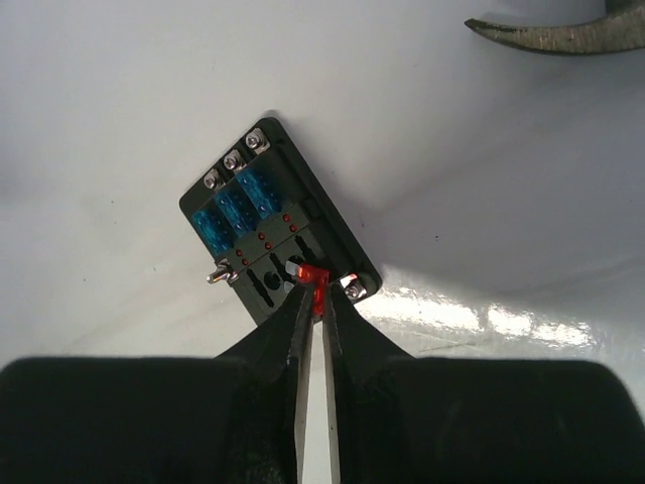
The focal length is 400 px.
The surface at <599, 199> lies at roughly 12.2 cm from the camera.
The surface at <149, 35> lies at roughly 17.7 cm from the camera.
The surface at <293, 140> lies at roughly 16.1 cm from the camera.
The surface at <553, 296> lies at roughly 13.7 cm from the camera.
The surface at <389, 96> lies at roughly 14.0 cm from the camera.
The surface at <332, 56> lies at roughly 14.4 cm from the camera.
